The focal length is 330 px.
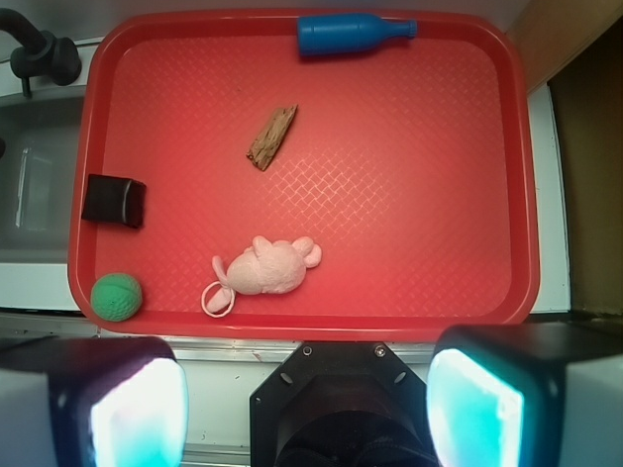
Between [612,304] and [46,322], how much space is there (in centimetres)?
50.1

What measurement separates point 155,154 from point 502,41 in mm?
346

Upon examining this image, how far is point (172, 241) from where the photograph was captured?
0.286 meters

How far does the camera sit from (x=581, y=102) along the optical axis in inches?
10.90

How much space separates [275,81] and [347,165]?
105 mm

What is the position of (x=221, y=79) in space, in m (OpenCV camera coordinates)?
(-0.085, -0.146, 0.304)

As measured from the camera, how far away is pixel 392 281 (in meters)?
0.287

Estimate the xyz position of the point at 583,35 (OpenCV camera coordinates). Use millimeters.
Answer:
(206, -150, 225)

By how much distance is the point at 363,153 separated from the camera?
0.299m

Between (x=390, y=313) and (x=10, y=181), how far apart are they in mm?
389

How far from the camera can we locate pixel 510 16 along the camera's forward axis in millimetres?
295

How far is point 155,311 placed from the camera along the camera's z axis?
10.95 inches

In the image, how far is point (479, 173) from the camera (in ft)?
0.986

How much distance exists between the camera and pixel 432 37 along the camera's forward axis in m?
0.312

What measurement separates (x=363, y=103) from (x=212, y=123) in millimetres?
141

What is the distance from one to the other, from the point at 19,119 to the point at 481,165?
0.459m

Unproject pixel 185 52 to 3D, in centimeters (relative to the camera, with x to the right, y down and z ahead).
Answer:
(-12.2, -17.6, 30.6)

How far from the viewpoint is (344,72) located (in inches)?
12.09
